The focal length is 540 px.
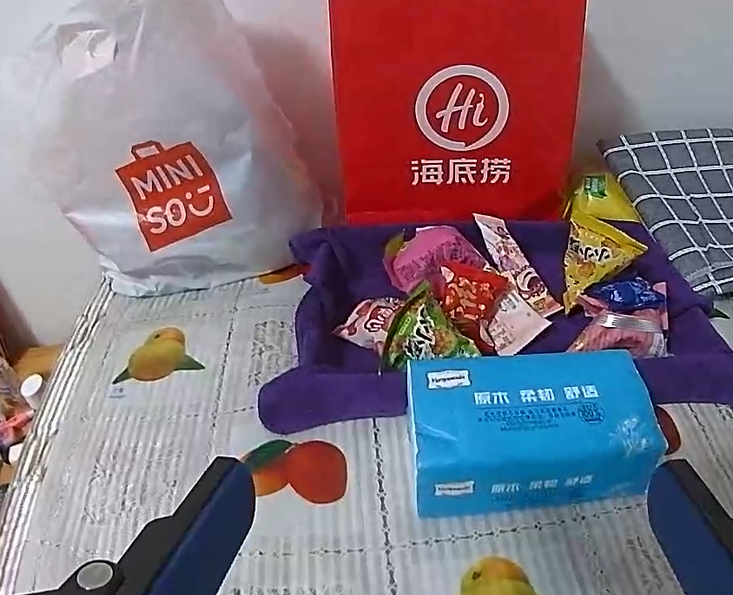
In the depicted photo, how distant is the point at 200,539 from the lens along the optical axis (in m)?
0.086

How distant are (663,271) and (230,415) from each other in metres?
0.404

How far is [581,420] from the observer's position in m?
0.294

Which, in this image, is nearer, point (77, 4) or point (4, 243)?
point (77, 4)

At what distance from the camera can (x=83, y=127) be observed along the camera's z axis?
402 mm

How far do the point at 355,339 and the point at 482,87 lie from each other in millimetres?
248

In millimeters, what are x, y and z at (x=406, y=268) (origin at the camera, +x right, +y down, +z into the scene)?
(34, -24, 450)

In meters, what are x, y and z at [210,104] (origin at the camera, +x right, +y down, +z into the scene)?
(-0.131, -0.156, 0.405)

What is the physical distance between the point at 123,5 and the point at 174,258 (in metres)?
0.242

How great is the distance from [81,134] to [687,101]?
26.58 inches

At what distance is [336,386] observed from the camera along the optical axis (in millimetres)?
370

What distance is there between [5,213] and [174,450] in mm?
496

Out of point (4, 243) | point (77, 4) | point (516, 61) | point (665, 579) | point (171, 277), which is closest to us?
point (665, 579)

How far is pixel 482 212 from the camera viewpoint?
1.729ft

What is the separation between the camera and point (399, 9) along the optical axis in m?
0.402

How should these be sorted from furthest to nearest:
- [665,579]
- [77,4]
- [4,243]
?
[4,243] > [77,4] > [665,579]

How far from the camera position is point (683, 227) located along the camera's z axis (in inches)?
18.96

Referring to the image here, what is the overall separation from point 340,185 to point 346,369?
0.817 ft

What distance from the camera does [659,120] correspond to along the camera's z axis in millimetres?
573

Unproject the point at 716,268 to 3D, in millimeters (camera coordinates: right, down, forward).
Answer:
(344, -32, 448)

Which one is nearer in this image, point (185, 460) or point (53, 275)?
point (185, 460)

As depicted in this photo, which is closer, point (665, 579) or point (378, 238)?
point (665, 579)

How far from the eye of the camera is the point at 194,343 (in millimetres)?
465
